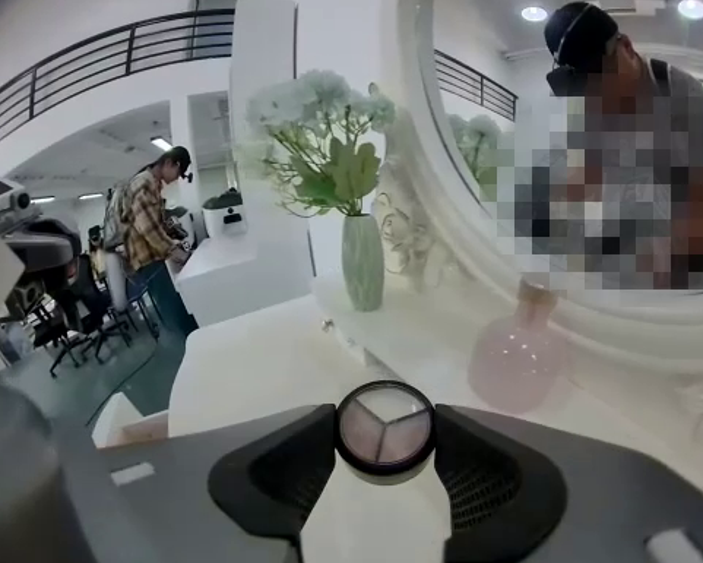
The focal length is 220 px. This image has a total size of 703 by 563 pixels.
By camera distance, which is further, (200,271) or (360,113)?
(200,271)

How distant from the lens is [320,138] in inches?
8.49

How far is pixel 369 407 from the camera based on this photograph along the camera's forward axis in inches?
3.69

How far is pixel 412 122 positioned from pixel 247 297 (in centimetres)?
99.5

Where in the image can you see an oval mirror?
(620, 107)

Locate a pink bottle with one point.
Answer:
(516, 354)

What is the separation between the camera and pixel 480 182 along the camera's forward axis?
202 mm

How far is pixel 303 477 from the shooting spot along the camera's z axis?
0.065 meters

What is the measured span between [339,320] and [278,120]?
253 mm

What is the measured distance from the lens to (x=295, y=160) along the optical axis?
0.219m

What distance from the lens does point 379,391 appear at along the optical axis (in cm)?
9.8

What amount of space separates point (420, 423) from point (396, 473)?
0.024 m

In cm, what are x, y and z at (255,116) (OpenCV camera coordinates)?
(-11.1, -18.0, 20.9)

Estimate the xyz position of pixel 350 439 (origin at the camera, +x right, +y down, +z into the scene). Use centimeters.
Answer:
(-0.3, 6.8, 8.4)

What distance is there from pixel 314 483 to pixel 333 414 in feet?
0.099

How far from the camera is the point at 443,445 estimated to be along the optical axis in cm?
7.2

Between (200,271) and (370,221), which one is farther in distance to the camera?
(200,271)

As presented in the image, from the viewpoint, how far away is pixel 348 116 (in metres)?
0.211

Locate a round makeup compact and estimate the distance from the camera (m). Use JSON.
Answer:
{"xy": [386, 427], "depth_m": 0.086}

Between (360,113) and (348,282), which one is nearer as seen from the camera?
(360,113)
